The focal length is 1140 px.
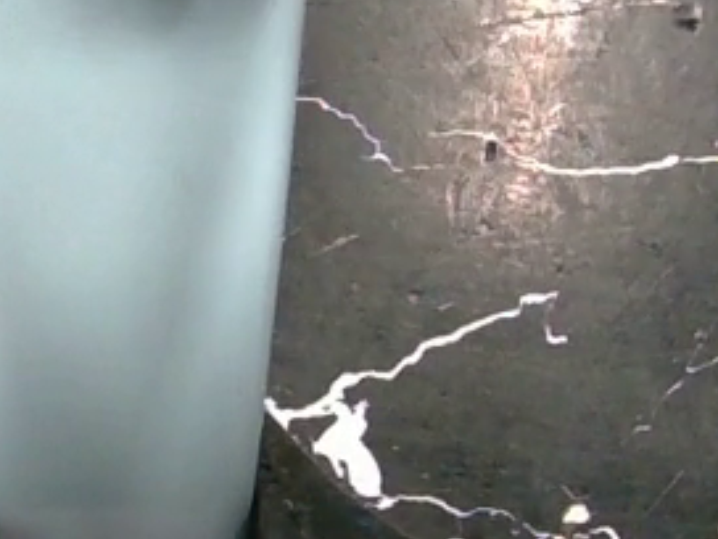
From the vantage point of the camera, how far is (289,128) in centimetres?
8.4

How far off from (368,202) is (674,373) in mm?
66

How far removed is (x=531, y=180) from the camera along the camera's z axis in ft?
0.714

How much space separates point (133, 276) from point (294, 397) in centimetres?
13.5

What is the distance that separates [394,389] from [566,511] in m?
0.041

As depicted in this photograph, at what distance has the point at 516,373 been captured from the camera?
22.3cm

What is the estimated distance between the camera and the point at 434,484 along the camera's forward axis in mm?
225

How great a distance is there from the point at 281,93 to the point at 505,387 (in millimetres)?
150

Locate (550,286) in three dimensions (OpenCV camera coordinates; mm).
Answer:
(34, 3, 221)

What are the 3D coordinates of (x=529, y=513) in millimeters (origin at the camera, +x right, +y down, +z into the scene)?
(31, 47, 229)

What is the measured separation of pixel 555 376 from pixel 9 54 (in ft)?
0.544

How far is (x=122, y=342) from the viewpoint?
0.090m

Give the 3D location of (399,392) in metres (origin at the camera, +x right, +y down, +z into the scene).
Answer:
(0.007, 0.023, 0.221)

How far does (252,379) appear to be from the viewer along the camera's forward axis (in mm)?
98

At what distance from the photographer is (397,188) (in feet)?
0.703

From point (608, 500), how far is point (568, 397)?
22mm

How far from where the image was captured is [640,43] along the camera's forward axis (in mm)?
216

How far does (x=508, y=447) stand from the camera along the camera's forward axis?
22.6 cm
